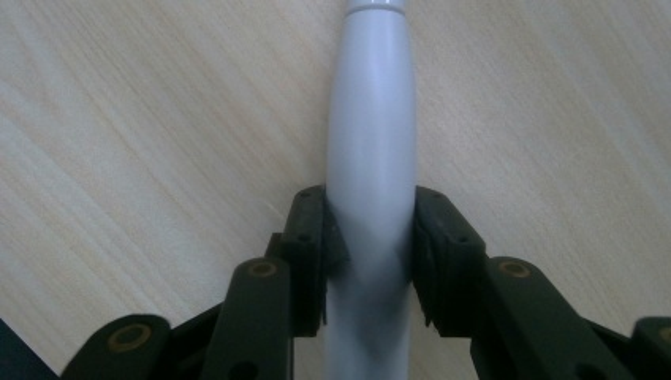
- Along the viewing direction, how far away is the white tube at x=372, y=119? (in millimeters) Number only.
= 85
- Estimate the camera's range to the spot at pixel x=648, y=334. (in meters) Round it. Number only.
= 0.06
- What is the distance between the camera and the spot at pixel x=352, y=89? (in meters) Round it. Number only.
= 0.09
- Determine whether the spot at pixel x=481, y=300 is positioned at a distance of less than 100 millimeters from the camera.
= Yes.
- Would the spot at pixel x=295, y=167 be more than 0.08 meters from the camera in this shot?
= Yes.
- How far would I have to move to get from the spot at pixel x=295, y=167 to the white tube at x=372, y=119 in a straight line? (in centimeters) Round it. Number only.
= 6
